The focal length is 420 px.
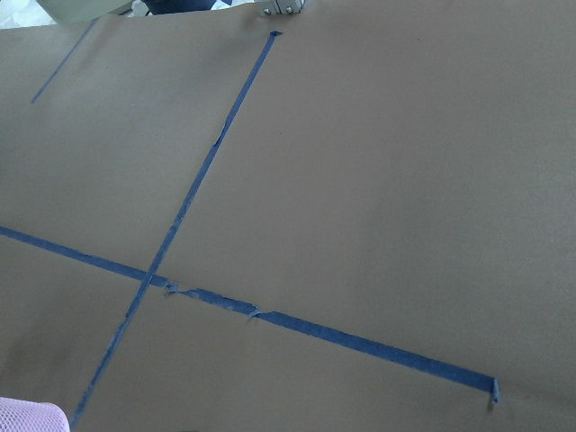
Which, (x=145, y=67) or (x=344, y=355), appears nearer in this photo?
(x=344, y=355)

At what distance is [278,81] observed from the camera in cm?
48.8

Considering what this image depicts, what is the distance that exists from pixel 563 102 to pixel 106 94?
0.563 m

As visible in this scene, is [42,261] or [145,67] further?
[145,67]

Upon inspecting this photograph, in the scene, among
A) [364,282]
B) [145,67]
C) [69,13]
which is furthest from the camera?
[69,13]

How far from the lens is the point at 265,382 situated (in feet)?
1.045

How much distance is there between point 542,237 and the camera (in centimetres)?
30.2

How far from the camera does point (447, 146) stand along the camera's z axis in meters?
0.367

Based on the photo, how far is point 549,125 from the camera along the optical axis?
1.125 ft

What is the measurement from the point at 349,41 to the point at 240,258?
283 millimetres

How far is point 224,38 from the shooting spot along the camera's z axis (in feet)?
1.873

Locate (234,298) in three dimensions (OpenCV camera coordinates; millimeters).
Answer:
(-48, 73, 364)

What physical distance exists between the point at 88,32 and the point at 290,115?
0.494 m

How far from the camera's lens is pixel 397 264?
1.080 feet

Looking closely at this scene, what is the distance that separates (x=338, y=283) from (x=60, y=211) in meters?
0.365

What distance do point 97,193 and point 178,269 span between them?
17.6 cm

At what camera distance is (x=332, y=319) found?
32.5 cm

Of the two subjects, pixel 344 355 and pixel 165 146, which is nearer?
pixel 344 355

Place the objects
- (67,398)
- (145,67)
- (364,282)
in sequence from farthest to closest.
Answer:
(145,67), (67,398), (364,282)

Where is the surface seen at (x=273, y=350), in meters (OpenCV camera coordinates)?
(-0.013, 0.107, 0.329)

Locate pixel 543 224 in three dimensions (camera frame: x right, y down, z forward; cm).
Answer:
(18.7, 0.7, 30.6)

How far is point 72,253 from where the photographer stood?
464mm

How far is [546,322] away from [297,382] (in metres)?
0.176
